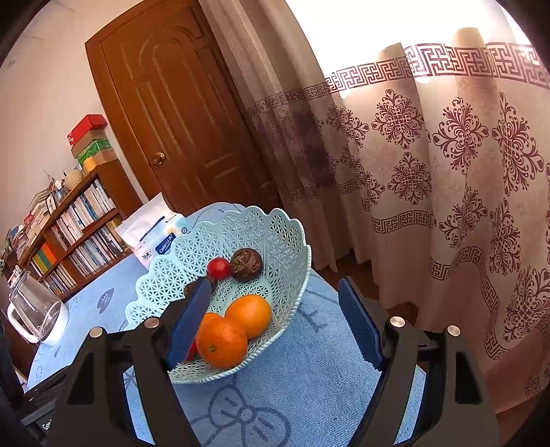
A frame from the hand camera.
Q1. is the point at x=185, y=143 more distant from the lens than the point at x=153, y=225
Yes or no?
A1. Yes.

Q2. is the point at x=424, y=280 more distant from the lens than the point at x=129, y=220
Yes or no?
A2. Yes.

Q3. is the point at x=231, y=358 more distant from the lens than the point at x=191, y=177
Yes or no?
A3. No.

